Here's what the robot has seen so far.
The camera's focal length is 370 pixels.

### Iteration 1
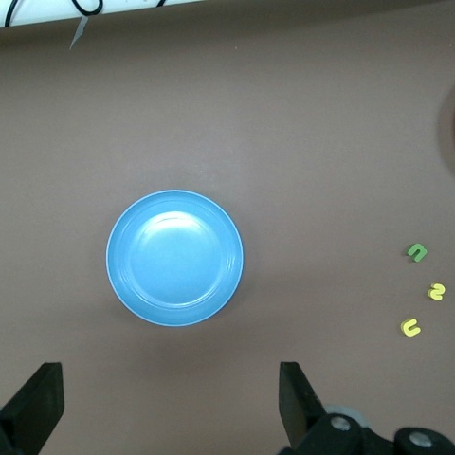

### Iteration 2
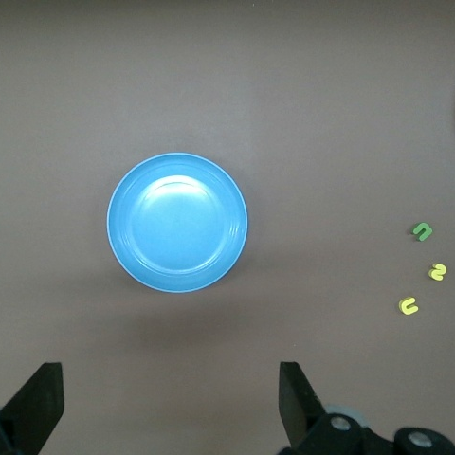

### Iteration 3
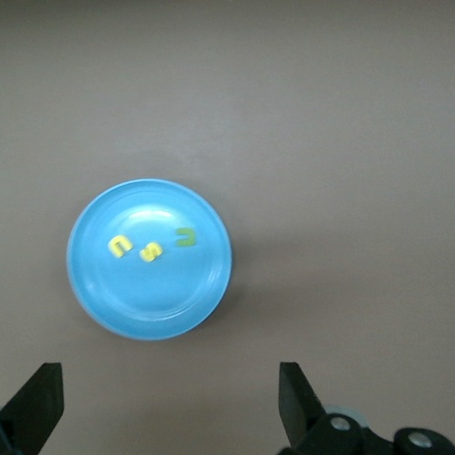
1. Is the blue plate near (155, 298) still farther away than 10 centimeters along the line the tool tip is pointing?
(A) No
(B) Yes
(B)
